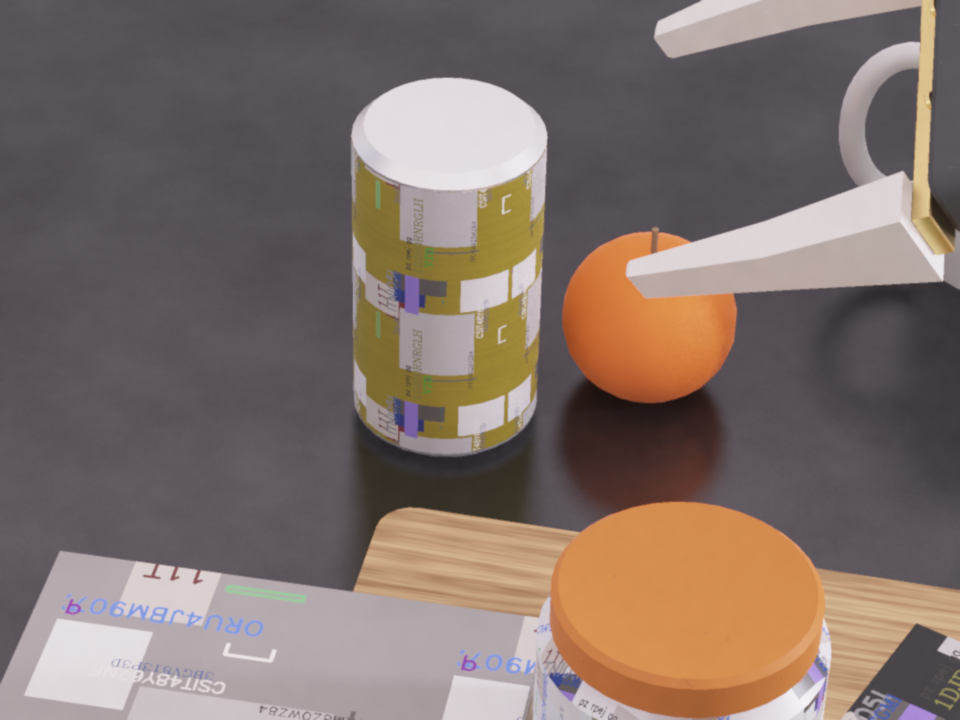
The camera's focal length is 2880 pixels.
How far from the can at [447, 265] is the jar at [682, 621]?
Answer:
Around 20.5 centimeters.
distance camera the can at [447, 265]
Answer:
Around 96.4 centimeters.
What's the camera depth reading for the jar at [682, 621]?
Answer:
Around 80.1 centimeters.
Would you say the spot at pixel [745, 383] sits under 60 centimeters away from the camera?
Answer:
No.
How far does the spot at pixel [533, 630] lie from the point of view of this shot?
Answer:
Around 91.8 centimeters.
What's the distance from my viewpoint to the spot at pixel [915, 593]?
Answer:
Around 96.9 centimeters.
